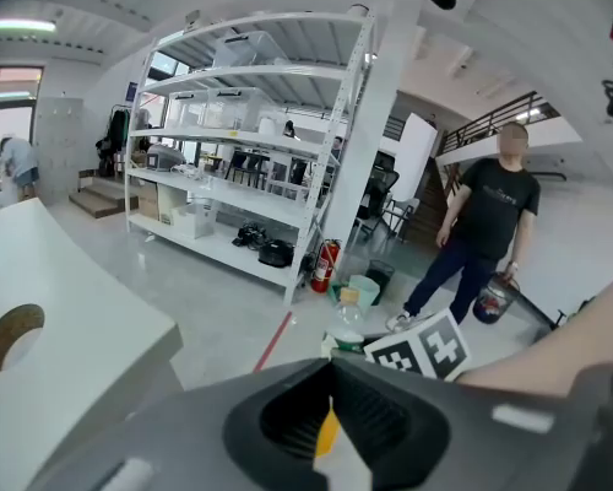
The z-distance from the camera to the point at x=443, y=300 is 147.8 centimetres.
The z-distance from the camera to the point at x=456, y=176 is 407.9 centimetres.
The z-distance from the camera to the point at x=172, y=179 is 130.8 centimetres.
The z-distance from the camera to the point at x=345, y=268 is 166.8 centimetres.
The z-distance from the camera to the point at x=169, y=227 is 150.5 centimetres.
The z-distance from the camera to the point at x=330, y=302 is 139.2 centimetres.
